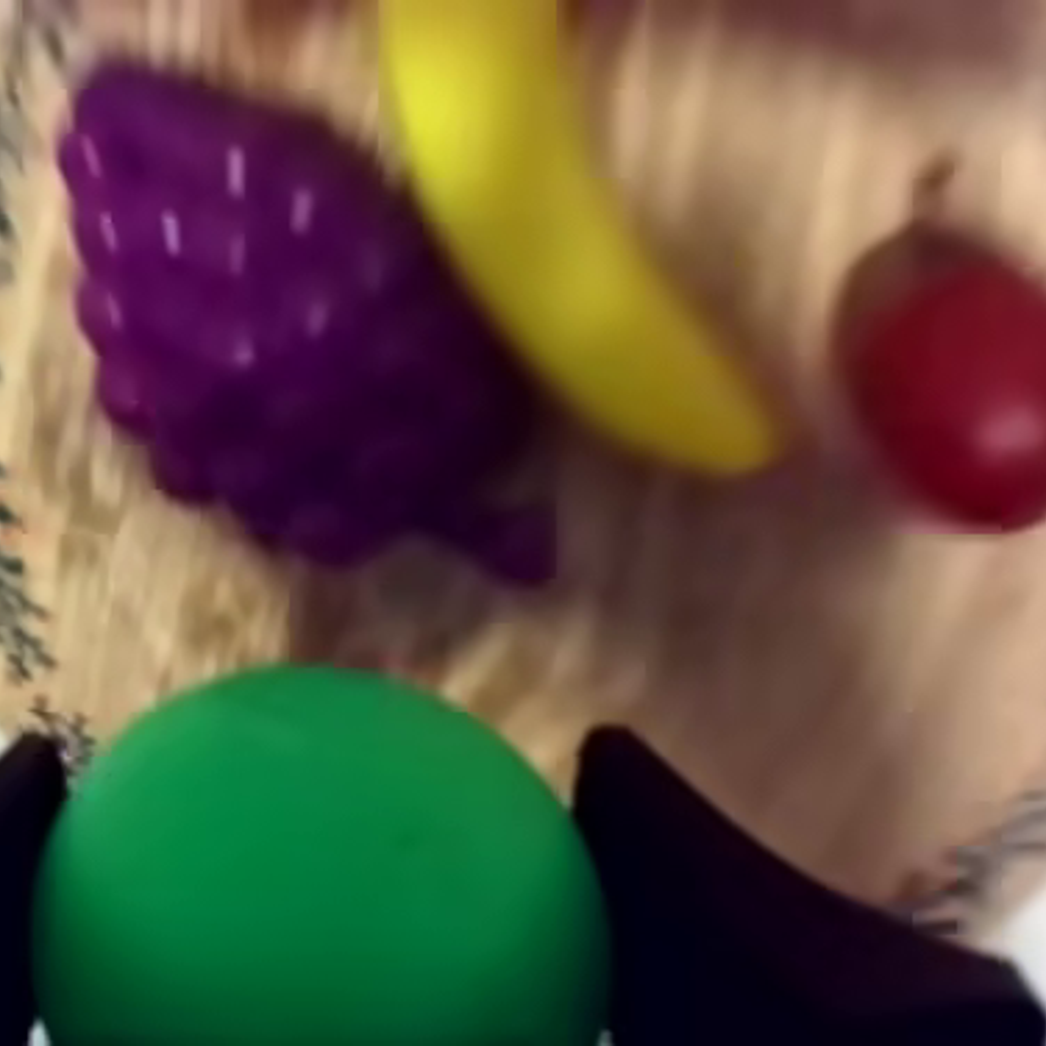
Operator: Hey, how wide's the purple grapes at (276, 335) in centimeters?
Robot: around 6.4 centimetres
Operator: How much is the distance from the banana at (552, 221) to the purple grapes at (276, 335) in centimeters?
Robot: around 5.0 centimetres
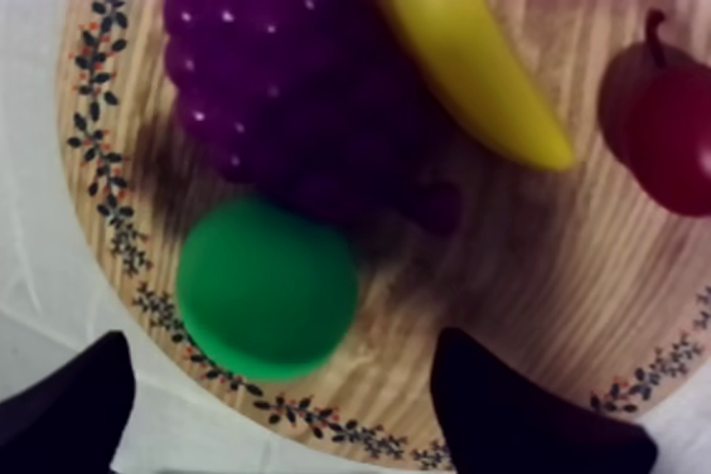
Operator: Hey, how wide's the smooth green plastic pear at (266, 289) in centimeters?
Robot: around 6.1 centimetres
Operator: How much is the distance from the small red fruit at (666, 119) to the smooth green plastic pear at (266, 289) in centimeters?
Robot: around 13.1 centimetres
